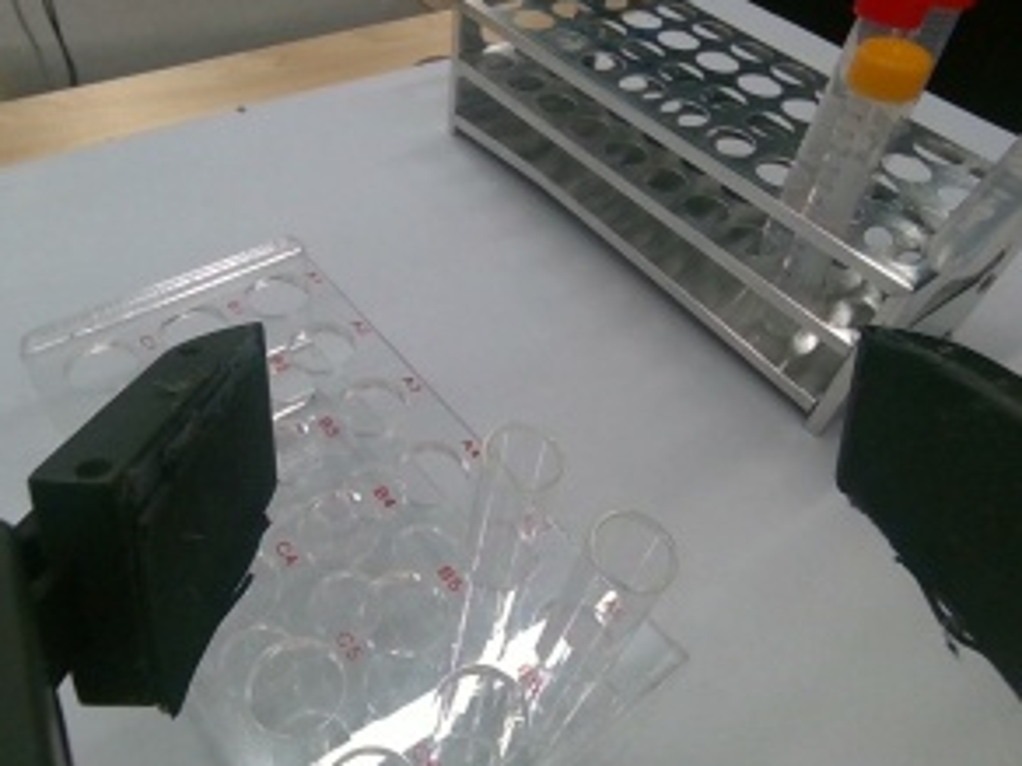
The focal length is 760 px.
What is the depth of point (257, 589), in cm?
15.1
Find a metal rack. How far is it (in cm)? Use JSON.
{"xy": [642, 106], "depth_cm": 29.5}
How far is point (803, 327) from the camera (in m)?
0.287
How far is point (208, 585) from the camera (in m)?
0.078
